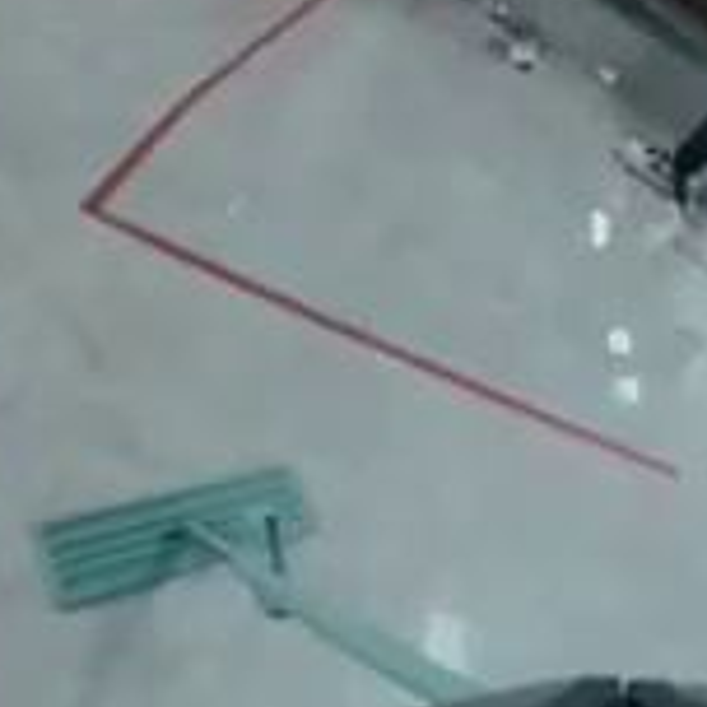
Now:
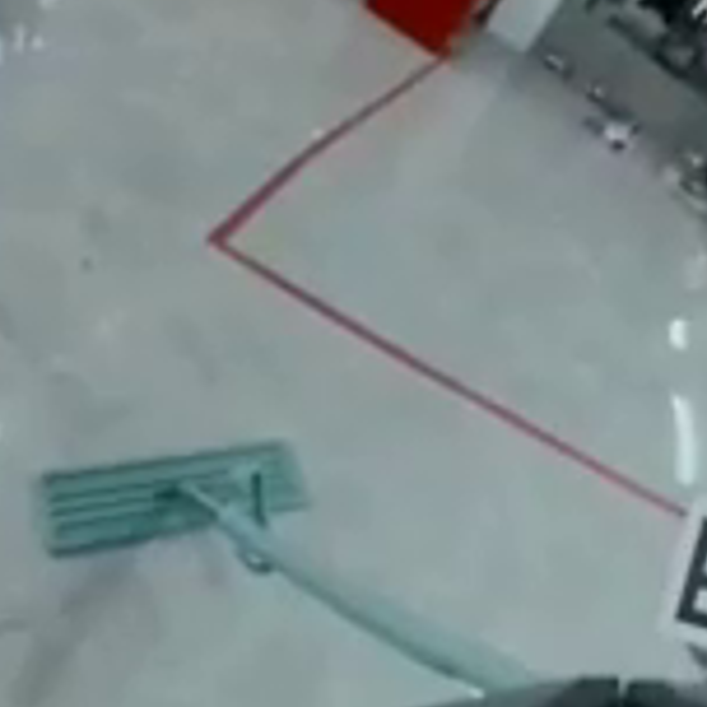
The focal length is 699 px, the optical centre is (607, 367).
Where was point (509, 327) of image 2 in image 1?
[418, 270]
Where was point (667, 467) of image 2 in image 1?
[594, 399]
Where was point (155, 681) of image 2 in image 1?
[75, 696]
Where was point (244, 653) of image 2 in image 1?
[164, 653]
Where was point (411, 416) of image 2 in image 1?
[319, 376]
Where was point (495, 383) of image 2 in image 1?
[407, 331]
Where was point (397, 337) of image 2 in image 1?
[298, 292]
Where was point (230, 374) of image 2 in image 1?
[119, 354]
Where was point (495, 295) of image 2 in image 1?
[401, 236]
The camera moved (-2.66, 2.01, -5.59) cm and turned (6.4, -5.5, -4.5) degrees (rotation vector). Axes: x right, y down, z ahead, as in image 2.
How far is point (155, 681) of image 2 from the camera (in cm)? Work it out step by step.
Same point in image 1: (75, 696)
Lens distortion: too large to triangulate
Depth ~ 64.4 cm
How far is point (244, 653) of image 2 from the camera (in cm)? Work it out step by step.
Same point in image 1: (164, 653)
Lens distortion: too large to triangulate
Depth ~ 72.7 cm
